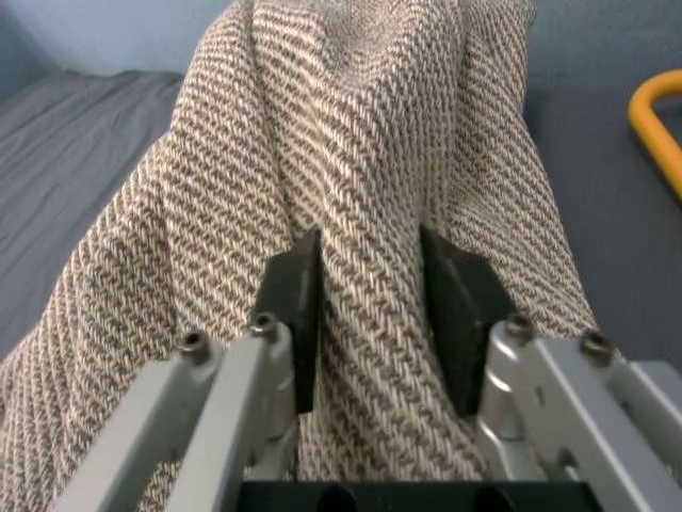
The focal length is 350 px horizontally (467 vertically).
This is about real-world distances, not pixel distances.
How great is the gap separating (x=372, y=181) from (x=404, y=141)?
2.2cm

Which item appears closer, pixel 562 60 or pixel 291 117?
pixel 291 117

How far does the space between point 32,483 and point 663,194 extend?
12.72 inches

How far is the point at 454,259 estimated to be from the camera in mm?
111

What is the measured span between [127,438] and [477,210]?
14.1 centimetres

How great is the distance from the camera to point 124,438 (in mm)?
64

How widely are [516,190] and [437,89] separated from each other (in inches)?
2.00

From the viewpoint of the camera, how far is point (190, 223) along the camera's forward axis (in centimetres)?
15.1

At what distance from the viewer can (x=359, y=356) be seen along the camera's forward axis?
11.0 centimetres

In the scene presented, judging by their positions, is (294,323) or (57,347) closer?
(294,323)

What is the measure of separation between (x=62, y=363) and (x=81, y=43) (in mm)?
914

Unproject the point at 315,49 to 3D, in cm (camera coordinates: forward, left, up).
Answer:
(15.2, 1.0, 6.8)

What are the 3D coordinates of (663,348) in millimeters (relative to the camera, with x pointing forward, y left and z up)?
(143, -136, -29)

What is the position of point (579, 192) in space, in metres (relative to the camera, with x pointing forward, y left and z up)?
(0.199, -0.139, 0.028)

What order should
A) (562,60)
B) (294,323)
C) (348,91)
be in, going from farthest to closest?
(562,60) > (348,91) > (294,323)

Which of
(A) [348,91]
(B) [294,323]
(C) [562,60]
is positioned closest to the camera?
(B) [294,323]

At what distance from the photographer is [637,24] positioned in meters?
0.267

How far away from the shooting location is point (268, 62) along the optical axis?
0.164 meters

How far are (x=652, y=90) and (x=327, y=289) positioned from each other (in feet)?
0.737

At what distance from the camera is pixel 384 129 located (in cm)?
12.9

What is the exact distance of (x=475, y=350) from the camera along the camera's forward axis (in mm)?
91

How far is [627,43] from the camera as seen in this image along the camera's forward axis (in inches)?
10.87
